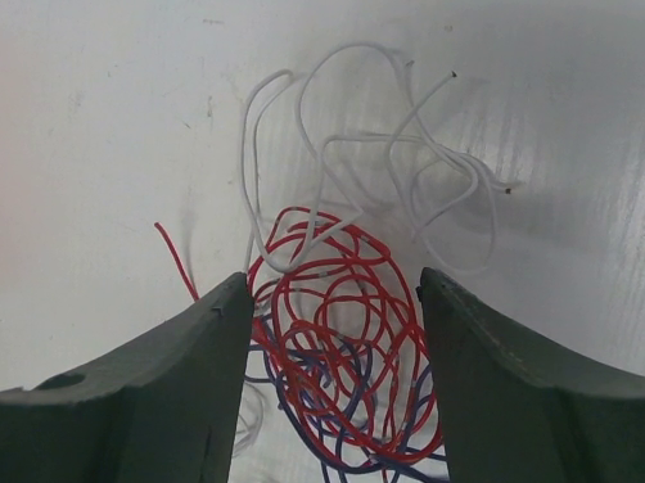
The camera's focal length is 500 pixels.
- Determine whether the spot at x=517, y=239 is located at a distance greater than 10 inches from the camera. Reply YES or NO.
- NO
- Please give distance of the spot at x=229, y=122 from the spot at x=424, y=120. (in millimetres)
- About 81 millimetres, straight-line.
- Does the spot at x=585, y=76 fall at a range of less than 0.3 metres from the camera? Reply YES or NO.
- YES
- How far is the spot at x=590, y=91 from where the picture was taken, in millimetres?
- I'd estimate 146 millimetres.
